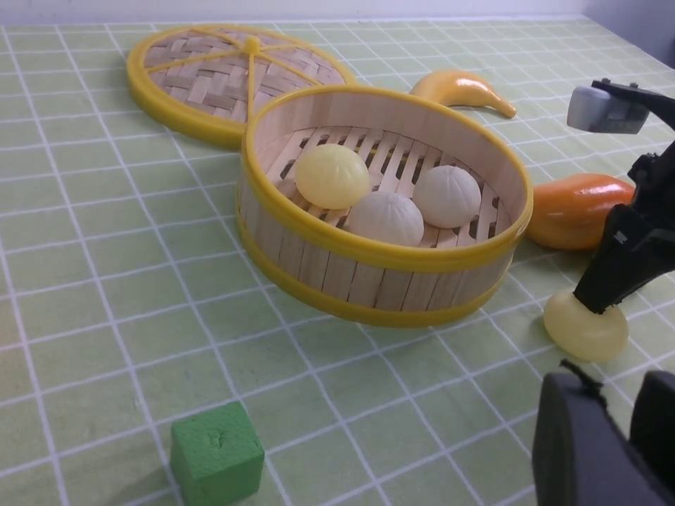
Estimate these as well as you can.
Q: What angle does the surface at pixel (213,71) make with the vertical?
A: ~81 degrees
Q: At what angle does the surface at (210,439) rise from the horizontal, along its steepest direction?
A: ~1 degree
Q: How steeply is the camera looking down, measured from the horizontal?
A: ~39 degrees
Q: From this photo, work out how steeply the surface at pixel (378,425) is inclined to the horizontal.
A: ~0 degrees
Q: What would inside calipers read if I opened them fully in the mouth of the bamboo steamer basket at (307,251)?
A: ~21.6 centimetres
